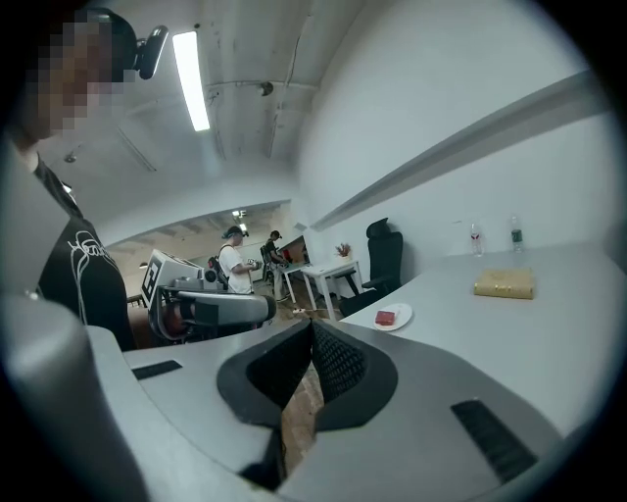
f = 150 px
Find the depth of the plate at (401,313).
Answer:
approx. 0.467 m
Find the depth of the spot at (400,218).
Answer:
approx. 1.225 m
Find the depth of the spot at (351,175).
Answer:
approx. 1.448 m
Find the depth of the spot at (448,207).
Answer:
approx. 0.816 m
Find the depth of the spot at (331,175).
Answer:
approx. 1.756 m
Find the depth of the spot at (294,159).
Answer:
approx. 2.625 m
